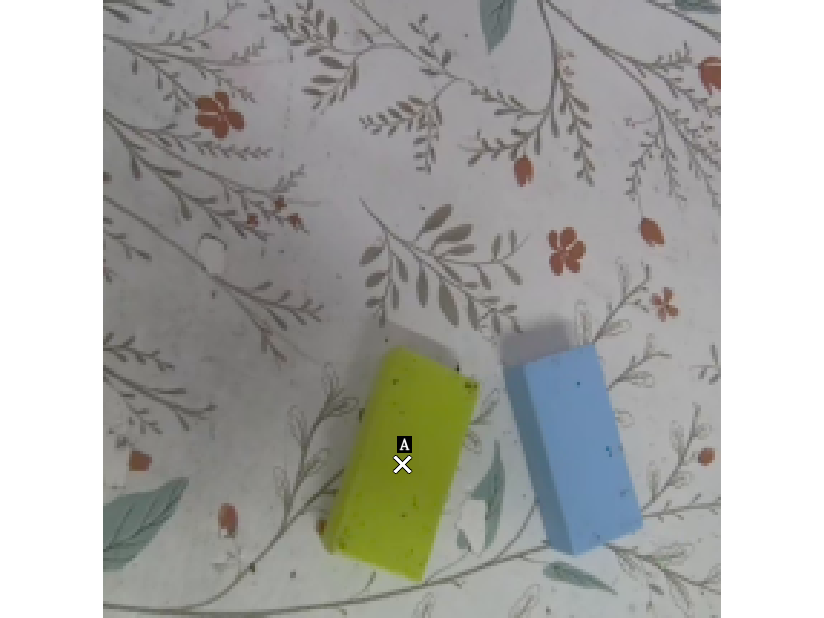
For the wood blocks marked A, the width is 3 cm.
